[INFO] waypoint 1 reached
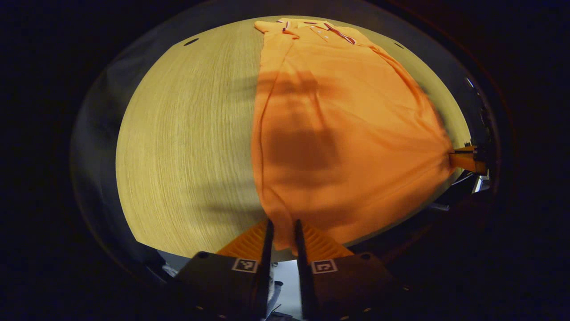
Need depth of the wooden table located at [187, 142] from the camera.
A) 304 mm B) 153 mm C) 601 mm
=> B
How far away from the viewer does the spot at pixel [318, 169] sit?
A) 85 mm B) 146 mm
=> B
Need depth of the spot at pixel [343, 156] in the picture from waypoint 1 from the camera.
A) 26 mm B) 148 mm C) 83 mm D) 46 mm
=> B
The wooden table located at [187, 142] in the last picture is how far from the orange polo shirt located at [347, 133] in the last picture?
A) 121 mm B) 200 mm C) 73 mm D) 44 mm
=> B
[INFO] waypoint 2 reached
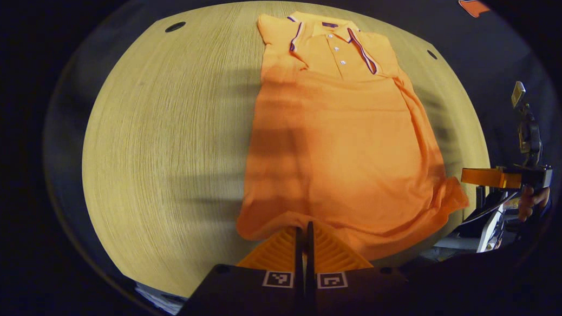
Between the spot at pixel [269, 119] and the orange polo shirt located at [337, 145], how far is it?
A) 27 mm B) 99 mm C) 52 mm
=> B
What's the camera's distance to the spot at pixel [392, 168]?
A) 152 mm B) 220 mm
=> B
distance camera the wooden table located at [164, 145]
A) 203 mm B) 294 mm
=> A
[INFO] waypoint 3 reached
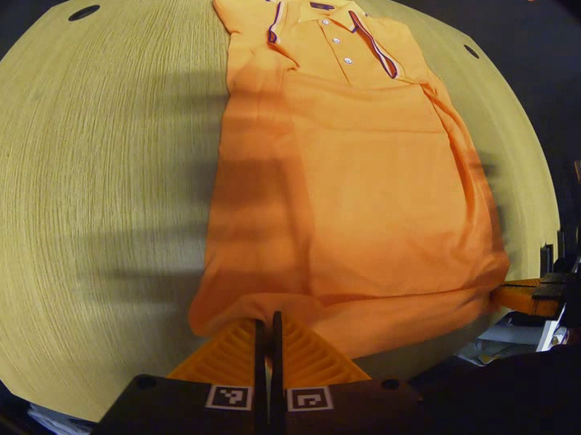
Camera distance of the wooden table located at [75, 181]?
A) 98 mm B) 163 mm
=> B
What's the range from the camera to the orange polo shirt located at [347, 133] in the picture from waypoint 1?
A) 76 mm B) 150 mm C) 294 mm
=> B
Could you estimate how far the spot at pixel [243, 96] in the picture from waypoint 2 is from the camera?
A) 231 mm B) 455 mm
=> A
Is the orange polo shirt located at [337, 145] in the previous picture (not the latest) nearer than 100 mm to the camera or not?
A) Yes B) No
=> B
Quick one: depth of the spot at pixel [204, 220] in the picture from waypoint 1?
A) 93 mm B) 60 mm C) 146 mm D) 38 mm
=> C
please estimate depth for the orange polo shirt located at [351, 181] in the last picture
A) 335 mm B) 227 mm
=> B
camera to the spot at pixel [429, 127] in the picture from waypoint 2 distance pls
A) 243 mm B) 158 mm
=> A
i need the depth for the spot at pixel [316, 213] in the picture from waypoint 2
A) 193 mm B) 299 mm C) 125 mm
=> A
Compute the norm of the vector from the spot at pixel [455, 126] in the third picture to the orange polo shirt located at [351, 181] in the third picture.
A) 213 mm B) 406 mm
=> A
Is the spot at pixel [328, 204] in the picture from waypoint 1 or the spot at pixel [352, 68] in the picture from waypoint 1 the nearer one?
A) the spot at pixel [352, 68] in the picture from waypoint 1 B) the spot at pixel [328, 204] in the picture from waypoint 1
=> B
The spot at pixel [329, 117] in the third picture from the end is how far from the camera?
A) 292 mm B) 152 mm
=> B
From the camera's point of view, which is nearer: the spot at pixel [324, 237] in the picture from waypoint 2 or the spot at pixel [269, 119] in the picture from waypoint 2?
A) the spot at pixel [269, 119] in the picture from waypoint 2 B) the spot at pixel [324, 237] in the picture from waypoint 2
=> B
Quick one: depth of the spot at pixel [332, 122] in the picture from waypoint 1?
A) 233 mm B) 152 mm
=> B
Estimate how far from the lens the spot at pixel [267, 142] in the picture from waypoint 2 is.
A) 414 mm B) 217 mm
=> B
